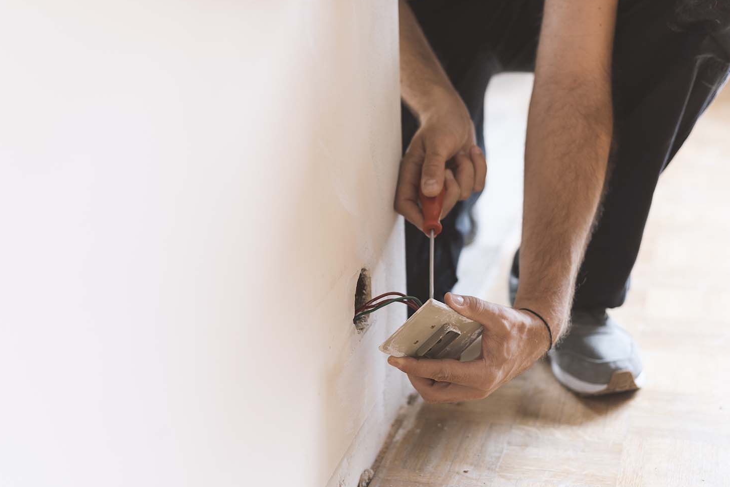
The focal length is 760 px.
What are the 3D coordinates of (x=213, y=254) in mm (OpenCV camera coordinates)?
(-106, 8, 539)

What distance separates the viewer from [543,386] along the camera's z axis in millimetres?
1076

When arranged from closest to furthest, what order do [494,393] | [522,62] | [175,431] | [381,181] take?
[175,431]
[381,181]
[494,393]
[522,62]

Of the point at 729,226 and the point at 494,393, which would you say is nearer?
the point at 494,393

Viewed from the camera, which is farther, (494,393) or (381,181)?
(494,393)

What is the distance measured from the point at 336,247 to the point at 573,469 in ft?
1.29

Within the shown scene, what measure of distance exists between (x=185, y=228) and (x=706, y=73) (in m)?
0.76

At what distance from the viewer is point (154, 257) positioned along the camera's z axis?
48 centimetres

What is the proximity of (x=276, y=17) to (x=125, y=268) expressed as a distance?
25 centimetres

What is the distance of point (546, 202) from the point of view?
0.90 meters

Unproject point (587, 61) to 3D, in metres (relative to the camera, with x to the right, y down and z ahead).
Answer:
(0.27, -0.22, 0.94)

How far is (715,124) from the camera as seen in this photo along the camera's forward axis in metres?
2.41

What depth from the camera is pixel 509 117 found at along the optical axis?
98.0 inches

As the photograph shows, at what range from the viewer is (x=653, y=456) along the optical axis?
0.89 meters

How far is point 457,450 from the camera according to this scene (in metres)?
0.92

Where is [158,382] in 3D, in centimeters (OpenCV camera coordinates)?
(-13, 9, 49)

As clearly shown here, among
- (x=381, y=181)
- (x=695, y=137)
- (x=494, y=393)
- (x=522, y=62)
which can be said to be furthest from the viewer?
(x=695, y=137)

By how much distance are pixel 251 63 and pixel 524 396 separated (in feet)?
2.17

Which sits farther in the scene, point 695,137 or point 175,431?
point 695,137

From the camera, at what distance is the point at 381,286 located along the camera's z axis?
888 millimetres

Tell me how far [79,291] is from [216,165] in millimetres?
149

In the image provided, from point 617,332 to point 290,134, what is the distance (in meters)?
0.67

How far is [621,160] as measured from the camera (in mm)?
1040
